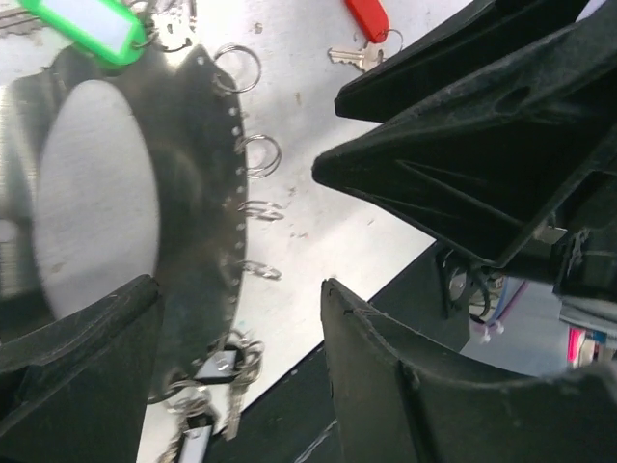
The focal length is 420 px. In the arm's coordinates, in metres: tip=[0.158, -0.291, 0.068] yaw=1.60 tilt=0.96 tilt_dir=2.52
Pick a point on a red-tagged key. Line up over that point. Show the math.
Red-tagged key: at (373, 26)
Going straight down, the gripper lands at: (160, 256)
Error right in the picture ≈ 0.145 m
Error up in the picture ≈ 0.127 m
Picture right, in the arm's axes = (cos(yaw), sin(yaw)) = (cos(1.60), sin(1.60)) = (-0.029, 1.000)
Picture up, in the arm's axes = (-sin(yaw), cos(yaw)) = (-1.000, -0.029)
Move = error right · picture right + error up · picture up = 0.145 · (-0.029, 1.000) + 0.127 · (-1.000, -0.029) = (-0.131, 0.141) m
New position = tip + move = (0.158, -0.291) + (-0.131, 0.141) = (0.027, -0.150) m
Distance to move = √((-0.131)² + 0.141²) = 0.192 m
Already lined up (within 0.02 m)? 0.192 ≥ 0.02, so no
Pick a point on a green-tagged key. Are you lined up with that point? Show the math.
Green-tagged key: at (97, 23)
Going straight down, the gripper lands at: (160, 256)
Error right in the picture ≈ -0.024 m
Error up in the picture ≈ 0.096 m
Picture right, in the arm's axes = (cos(yaw), sin(yaw)) = (cos(1.60), sin(1.60)) = (-0.029, 1.000)
Picture up, in the arm's axes = (-sin(yaw), cos(yaw)) = (-1.000, -0.029)
Move = error right · picture right + error up · picture up = -0.024 · (-0.029, 1.000) + 0.096 · (-1.000, -0.029) = (-0.095, -0.027) m
New position = tip + move = (0.158, -0.291) + (-0.095, -0.027) = (0.063, -0.318) m
Distance to move = √((-0.095)² + (-0.027)²) = 0.099 m
Lined up (within 0.02 m)? 0.099 ≥ 0.02, so no
